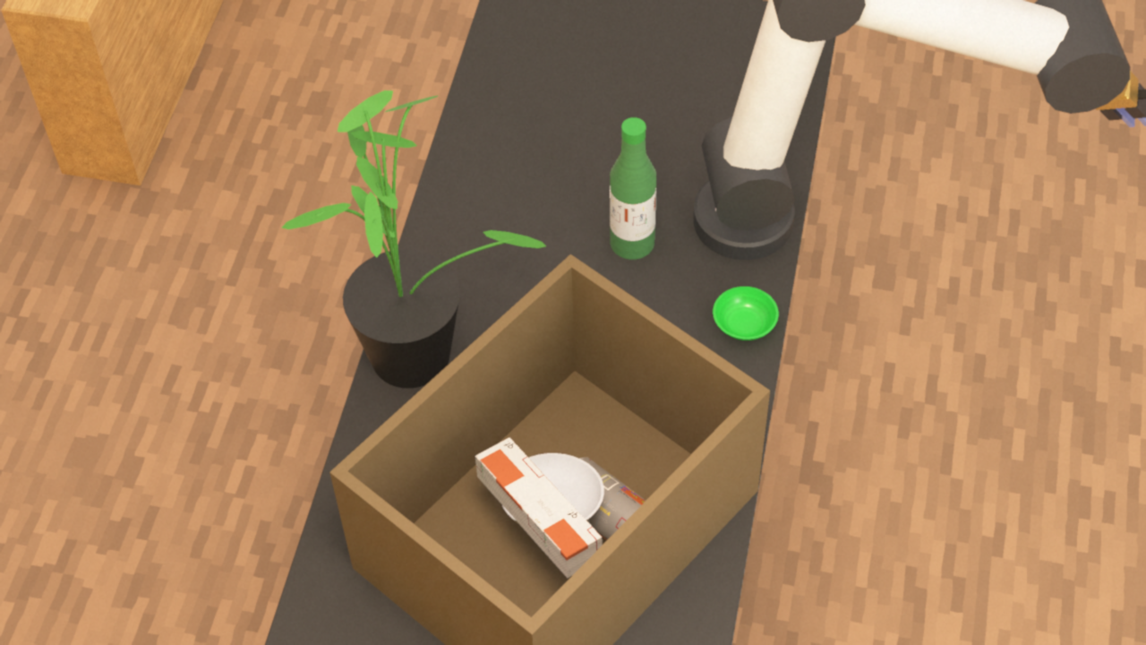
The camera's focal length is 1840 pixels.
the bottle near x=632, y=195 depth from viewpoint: 236 centimeters
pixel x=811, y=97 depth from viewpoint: 264 centimeters
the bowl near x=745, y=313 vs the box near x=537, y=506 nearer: the box
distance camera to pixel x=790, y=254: 247 centimeters
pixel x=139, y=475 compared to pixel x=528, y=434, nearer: pixel x=528, y=434
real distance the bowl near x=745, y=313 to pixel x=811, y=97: 40 centimeters
